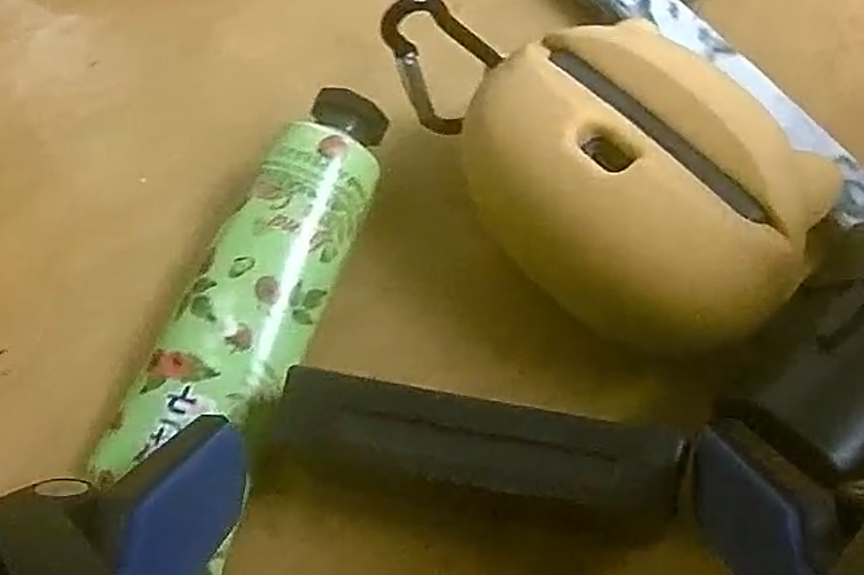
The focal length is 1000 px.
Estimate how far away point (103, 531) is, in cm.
10.2
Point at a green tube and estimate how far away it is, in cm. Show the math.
Location: (260, 292)
Endpoints: (197, 270), (310, 335)
Span in pixels = sqrt((310 - 197)^2 + (335 - 270)^2) = 130 px
True span ≈ 2.6 cm
Distance from the camera = focal length * true span / span in pixels = 1000 * 2.6 / 130 = 20.0 cm
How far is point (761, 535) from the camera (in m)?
0.117
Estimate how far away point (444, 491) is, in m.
0.159
